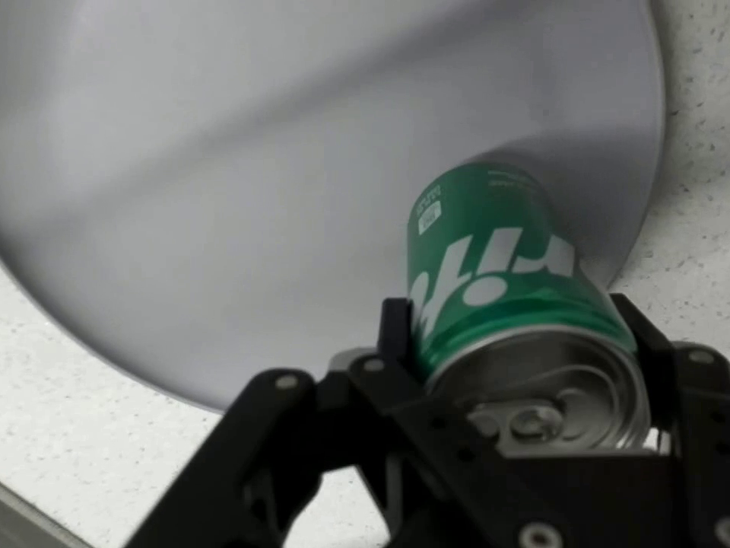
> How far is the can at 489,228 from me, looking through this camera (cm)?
15.7 centimeters
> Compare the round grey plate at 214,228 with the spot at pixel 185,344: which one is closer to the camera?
the round grey plate at 214,228
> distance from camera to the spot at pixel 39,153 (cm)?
22.0 centimeters
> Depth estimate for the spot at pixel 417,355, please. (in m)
0.139 meters
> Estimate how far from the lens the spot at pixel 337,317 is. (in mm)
265 millimeters
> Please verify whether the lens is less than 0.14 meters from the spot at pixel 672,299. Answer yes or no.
no
